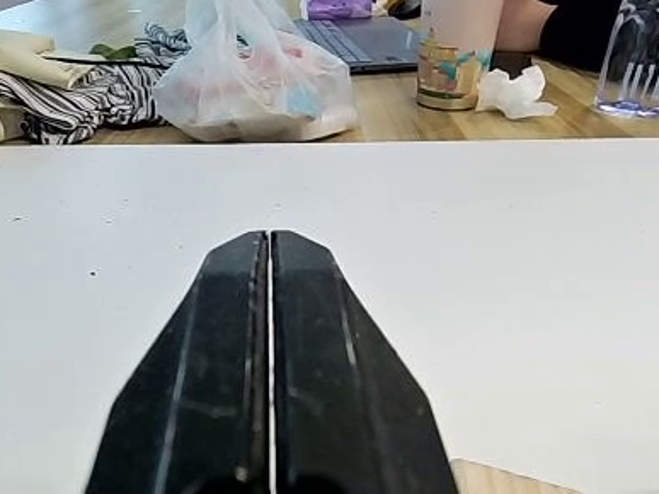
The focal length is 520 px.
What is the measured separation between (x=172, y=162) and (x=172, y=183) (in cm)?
3.5

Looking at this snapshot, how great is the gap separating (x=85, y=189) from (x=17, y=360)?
166 mm

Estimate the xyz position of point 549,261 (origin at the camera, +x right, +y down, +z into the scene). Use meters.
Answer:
(0.114, 0.007, 0.293)

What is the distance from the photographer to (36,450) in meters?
0.176

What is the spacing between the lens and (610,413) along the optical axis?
0.685 feet

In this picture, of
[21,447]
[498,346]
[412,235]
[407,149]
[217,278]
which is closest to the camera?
[217,278]

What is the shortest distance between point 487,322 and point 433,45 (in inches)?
14.47

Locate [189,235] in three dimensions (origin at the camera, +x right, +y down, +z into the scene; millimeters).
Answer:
(-83, -7, 301)

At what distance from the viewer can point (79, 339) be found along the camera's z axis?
0.223 m

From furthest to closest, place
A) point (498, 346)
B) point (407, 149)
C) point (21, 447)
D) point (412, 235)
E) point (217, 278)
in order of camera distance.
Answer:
point (407, 149) → point (412, 235) → point (498, 346) → point (21, 447) → point (217, 278)

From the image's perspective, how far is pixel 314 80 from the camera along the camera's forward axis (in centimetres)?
48.3

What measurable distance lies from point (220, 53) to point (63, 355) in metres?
0.310

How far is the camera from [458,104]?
54.4cm

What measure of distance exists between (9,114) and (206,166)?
21.0cm

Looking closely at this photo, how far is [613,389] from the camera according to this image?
219 mm

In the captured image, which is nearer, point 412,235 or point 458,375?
point 458,375

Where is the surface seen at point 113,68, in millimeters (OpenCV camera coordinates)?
(-229, -190, 519)

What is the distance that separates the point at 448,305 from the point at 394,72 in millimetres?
487

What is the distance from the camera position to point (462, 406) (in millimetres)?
207

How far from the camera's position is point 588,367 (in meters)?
0.229

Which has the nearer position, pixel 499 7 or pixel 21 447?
pixel 21 447

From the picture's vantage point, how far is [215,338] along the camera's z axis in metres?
0.067

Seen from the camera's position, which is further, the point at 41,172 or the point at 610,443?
the point at 41,172
